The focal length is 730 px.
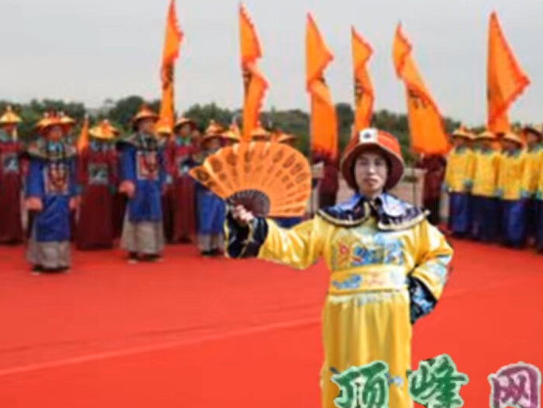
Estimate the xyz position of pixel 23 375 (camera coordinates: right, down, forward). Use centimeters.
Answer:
(-136, 94, 391)

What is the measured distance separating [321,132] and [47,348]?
6565 mm

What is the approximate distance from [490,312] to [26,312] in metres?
3.55

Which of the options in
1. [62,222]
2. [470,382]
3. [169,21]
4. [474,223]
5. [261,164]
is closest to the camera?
[261,164]

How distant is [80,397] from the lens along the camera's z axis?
11.9ft

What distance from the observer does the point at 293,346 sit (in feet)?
15.3

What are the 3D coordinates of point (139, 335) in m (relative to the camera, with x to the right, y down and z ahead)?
(-0.89, 0.88, 4.83)

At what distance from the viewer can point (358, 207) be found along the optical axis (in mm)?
2522

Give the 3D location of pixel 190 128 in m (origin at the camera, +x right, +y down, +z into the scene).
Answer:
(-1.04, -0.97, 9.23)

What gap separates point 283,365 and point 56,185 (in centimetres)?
377

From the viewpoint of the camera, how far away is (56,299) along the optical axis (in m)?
5.95

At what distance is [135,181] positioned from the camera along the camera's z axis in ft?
25.7

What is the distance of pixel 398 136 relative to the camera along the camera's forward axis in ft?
55.7

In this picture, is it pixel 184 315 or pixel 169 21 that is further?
pixel 169 21

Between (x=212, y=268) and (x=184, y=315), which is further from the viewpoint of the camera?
(x=212, y=268)

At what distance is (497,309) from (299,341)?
74.8 inches

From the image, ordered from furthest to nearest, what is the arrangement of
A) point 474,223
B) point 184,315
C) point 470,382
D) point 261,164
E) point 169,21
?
point 474,223
point 169,21
point 184,315
point 470,382
point 261,164

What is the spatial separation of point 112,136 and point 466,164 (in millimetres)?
4931

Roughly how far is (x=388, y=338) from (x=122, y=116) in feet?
60.2

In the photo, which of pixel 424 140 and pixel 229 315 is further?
pixel 424 140

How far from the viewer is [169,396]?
367 cm

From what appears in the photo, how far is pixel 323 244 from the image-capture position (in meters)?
2.53

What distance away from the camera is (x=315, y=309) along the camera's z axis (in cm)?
579
